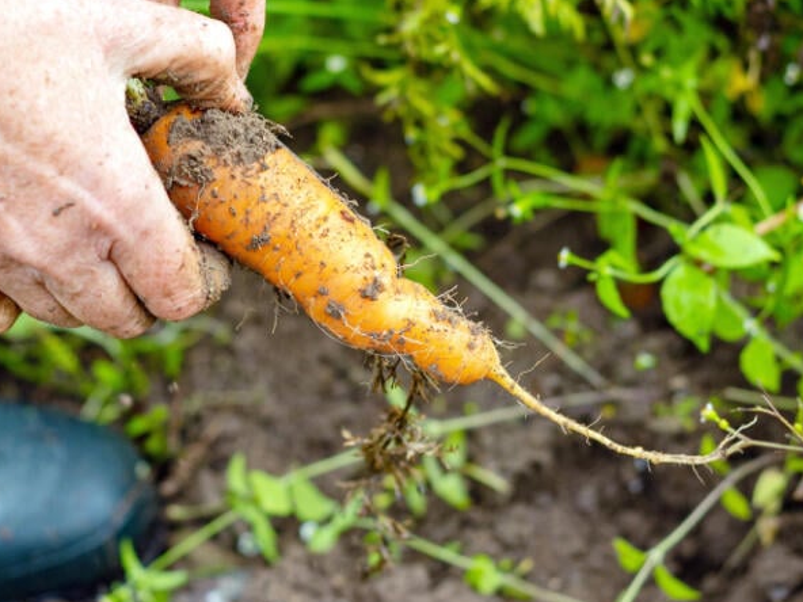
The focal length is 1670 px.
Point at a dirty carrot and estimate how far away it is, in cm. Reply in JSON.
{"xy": [327, 256], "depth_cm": 66.9}
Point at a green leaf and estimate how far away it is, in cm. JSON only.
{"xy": [730, 247], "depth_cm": 67.2}
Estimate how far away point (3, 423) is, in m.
0.851
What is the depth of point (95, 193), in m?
0.582
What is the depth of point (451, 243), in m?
0.893
